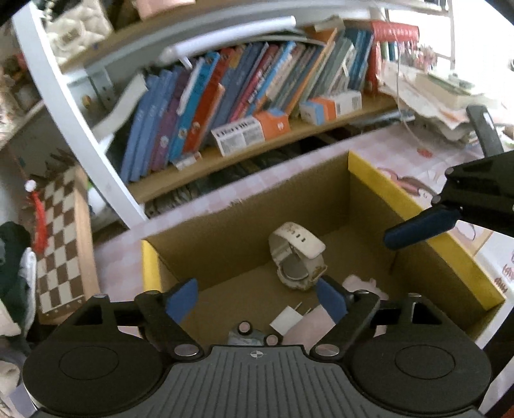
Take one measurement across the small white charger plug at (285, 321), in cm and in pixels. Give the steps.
Physical size: about 2.8 cm
Edges: (276, 331), (296, 310)
Size in pixels = sqrt((296 - 276)^2 + (331 - 310)^2) = 29 px
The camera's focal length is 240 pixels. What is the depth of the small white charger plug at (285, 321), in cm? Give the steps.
Depth = focal length * physical size / size in pixels = 240 * 2.8 / 29 = 23.2 cm
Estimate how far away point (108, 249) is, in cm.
39.7
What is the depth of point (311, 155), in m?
0.452
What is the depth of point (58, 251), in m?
0.297
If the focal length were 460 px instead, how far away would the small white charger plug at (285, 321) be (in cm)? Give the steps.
Depth = focal length * physical size / size in pixels = 460 * 2.8 / 29 = 44.4 cm
